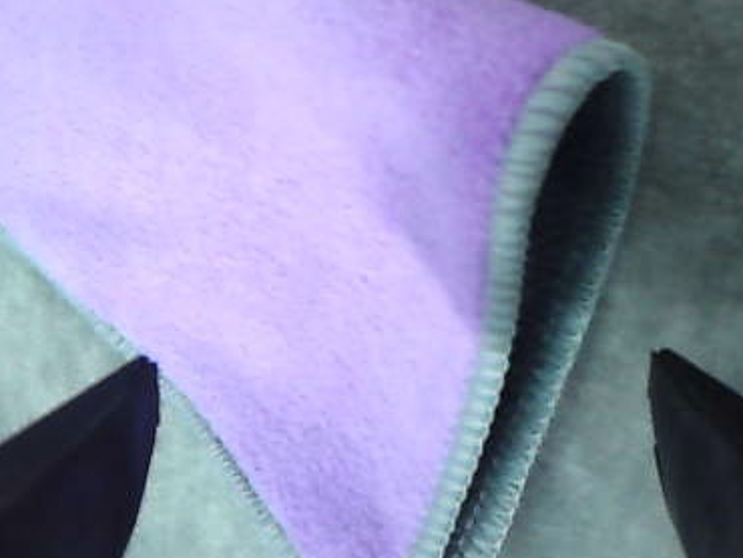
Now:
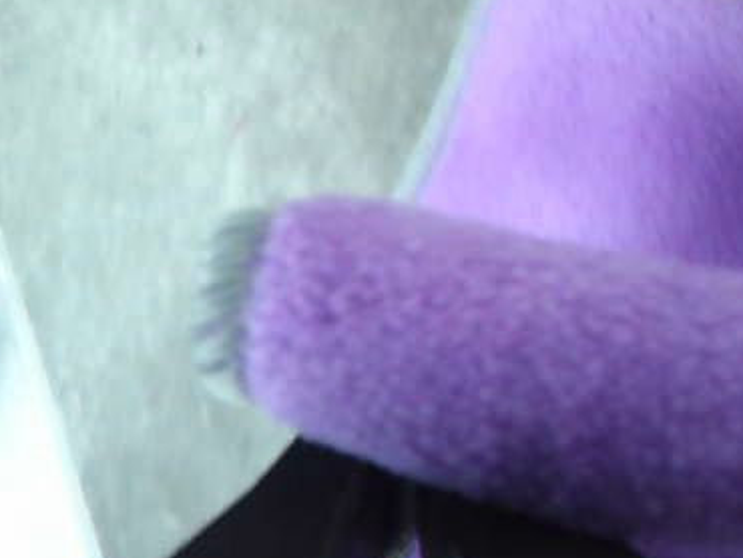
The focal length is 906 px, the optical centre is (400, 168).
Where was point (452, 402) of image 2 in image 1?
moved
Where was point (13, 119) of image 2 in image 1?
out of view
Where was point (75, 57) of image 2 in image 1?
out of view
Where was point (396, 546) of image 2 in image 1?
on the gripper
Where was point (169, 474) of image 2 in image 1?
out of view
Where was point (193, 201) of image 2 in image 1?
out of view
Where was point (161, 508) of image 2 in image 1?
out of view
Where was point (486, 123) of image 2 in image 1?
out of view
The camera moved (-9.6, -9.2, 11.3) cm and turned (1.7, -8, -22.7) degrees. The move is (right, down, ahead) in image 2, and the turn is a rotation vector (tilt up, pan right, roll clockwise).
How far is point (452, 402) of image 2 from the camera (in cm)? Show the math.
Match in image 1: it moved, so can't triangulate
Depth by eye ≈ 7.8 cm
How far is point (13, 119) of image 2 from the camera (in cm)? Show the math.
Match in image 1: out of view, so can't triangulate
Depth by eye ≈ 44.3 cm
